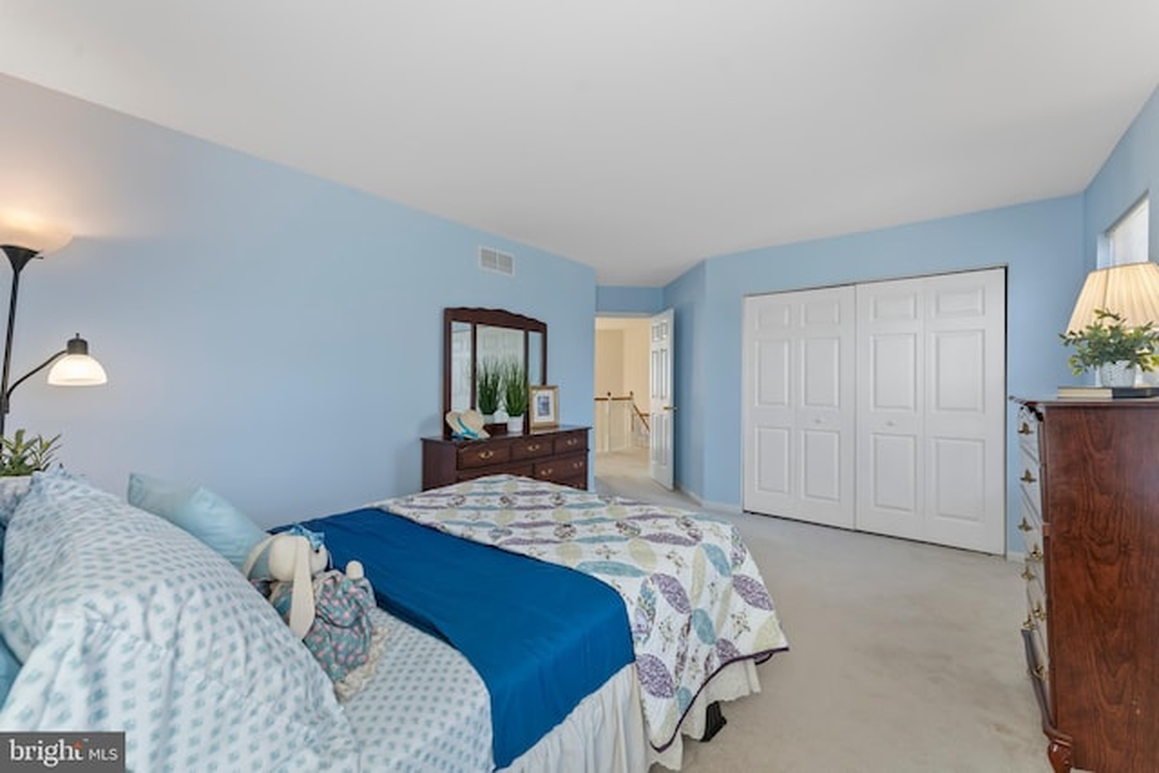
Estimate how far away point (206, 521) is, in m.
1.225
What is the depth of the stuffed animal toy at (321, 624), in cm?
108.3
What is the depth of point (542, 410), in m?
4.375
